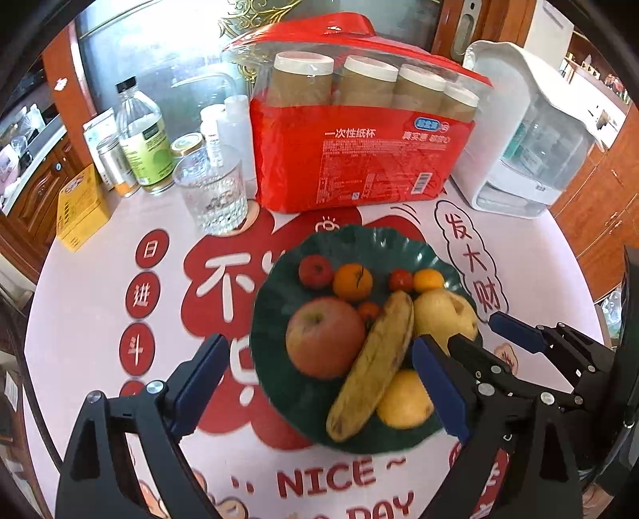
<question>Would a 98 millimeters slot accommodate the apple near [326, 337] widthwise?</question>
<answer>Yes</answer>
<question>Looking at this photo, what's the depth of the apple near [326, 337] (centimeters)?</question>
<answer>17.9</answer>
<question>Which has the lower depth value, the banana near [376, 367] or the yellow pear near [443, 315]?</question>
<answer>banana</answer>
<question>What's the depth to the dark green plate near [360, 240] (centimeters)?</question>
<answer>27.3</answer>
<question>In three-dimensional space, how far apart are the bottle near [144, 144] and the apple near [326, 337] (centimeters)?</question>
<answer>33.7</answer>
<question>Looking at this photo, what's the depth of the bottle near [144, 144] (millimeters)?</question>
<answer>241</answer>
